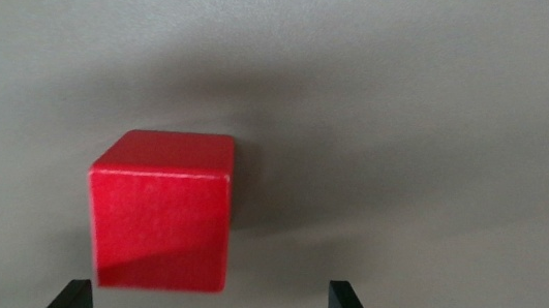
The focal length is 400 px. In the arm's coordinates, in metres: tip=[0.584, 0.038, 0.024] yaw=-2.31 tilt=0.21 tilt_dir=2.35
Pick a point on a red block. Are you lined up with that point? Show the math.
Red block: at (162, 212)
Spot straight below the gripper: (216, 246)
Gap right in the image ≈ -0.014 m
Gap up in the image ≈ 0.042 m
Image right, in the arm's axes = (cos(yaw), sin(yaw)) = (cos(-2.31), sin(-2.31)) = (-0.674, -0.739)
Image up, in the arm's axes = (-sin(yaw), cos(yaw)) = (0.739, -0.674)
Move = gap right × image right + gap up × image up = -0.014 × (-0.674, -0.739) + 0.042 × (0.739, -0.674) = (0.040, -0.018) m
New position = tip + move = (0.584, 0.038) + (0.040, -0.018) = (0.624, 0.020) m
Distance to move = √(0.040² + (-0.018)²) = 0.044 m
Lined up (within 0.02 m)? 0.044 ≥ 0.02, so no
